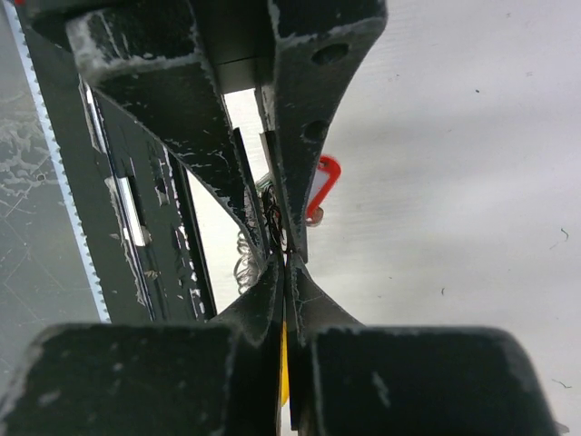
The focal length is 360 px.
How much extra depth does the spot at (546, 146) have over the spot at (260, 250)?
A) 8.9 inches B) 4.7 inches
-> B
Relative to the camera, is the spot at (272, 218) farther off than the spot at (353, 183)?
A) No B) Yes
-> A
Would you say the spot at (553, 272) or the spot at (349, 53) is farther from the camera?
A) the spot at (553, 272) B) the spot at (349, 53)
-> A
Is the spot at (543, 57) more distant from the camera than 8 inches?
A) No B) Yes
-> B
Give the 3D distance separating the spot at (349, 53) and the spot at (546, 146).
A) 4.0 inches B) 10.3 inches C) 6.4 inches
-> B
